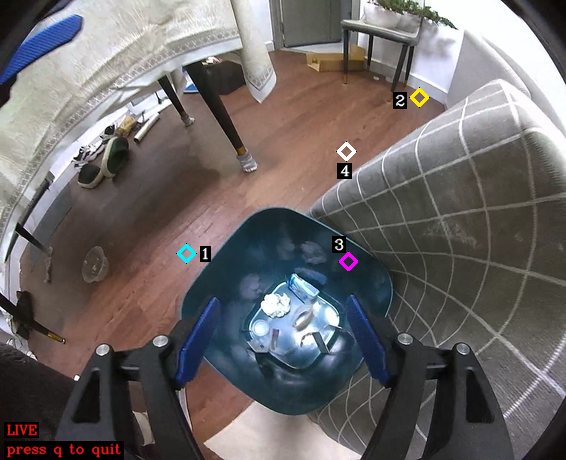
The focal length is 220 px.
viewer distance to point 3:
30 cm
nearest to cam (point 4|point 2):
Point 4
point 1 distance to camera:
60 cm
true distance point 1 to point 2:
156 cm
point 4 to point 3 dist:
58 cm
